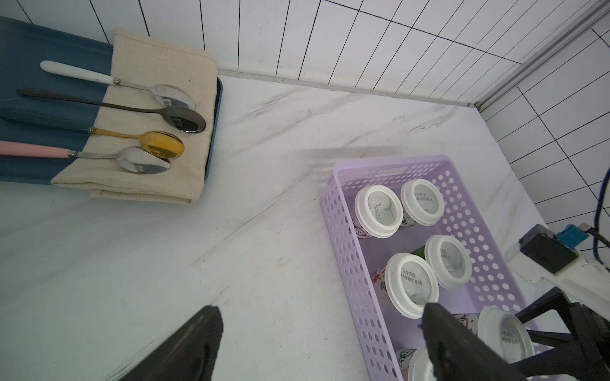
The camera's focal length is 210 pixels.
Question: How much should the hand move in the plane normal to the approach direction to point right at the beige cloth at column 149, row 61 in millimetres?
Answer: Slide 247 millimeters to the left and 106 millimeters up.

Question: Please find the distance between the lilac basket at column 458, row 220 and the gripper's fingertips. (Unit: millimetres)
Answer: It's 391 millimeters.

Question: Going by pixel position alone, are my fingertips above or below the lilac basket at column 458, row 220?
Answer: In the picture, the fingertips are below the lilac basket at column 458, row 220.

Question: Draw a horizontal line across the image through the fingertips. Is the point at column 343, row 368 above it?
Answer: No.

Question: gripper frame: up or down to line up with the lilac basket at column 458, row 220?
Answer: In the gripper's own frame, the vertical direction toward the lilac basket at column 458, row 220 is down.

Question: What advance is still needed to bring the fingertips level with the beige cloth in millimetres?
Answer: Approx. 306 millimeters.

